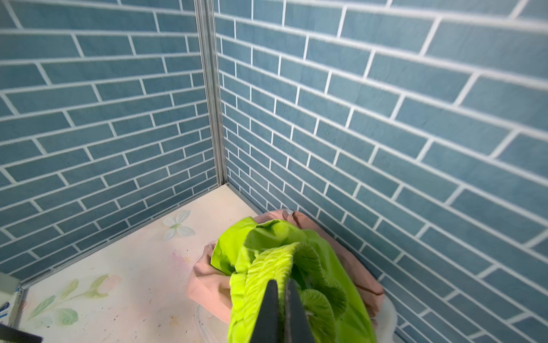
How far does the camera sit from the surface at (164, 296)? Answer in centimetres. 46.8 cm
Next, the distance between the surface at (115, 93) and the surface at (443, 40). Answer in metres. 0.599 m
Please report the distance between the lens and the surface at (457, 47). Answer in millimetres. 222 mm
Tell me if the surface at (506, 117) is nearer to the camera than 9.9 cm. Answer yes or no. no
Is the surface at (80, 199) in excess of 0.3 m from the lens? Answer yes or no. yes
